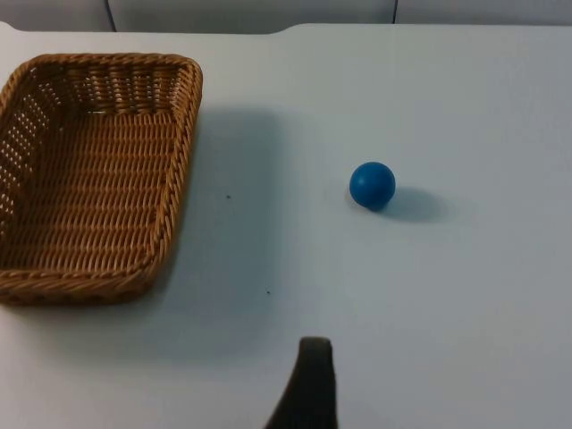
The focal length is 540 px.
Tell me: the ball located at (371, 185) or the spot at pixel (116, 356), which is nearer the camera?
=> the spot at pixel (116, 356)
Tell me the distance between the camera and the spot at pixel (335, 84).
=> approx. 65.8 centimetres
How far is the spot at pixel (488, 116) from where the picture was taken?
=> approx. 61.2 centimetres
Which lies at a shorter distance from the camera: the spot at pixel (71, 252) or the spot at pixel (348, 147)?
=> the spot at pixel (71, 252)
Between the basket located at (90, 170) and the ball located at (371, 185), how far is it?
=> approx. 28.1 centimetres
